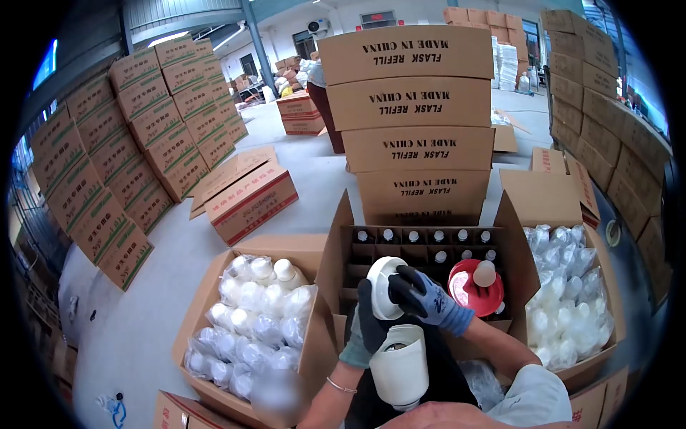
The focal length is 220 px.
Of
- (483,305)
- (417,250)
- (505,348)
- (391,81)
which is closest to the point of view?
(505,348)

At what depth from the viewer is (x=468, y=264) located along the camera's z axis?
712 millimetres

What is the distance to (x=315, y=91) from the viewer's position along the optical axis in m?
1.334

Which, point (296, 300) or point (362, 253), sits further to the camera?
point (362, 253)

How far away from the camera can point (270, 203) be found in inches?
62.67

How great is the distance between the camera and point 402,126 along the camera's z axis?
838 mm

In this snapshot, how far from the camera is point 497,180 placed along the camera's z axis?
878mm

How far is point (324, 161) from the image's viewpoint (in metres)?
2.172

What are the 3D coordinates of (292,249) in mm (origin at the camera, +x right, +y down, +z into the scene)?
(-255, 183, 1081)

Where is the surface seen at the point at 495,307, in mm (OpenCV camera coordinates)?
(539, 333, 588)

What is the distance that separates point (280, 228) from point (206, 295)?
0.739 m

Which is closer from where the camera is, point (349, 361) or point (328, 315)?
point (349, 361)

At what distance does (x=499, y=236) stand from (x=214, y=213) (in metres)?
1.709

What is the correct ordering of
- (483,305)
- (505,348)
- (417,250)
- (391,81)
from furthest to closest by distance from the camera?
(417,250), (391,81), (483,305), (505,348)

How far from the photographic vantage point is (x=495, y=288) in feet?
2.048

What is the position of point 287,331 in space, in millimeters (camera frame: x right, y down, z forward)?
(-195, 416, 674)

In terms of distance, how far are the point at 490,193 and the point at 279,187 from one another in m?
1.401

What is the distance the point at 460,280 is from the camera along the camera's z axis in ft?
2.348

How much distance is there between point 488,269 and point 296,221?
4.076ft

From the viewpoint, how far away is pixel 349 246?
0.967 meters

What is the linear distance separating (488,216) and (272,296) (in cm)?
115.0

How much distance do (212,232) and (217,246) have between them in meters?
0.179
